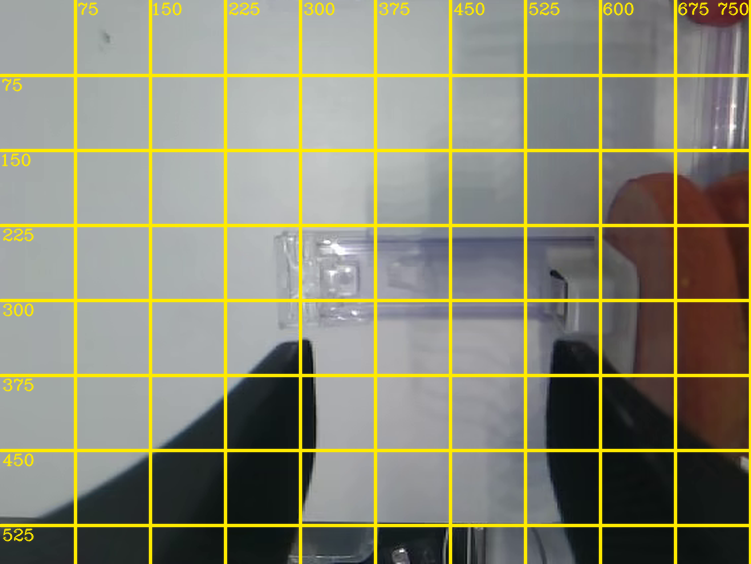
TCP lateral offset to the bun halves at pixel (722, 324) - Right: 7.4 cm
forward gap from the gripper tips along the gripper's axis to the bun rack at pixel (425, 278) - 13.3 cm
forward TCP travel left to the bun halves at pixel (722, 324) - 3.9 cm
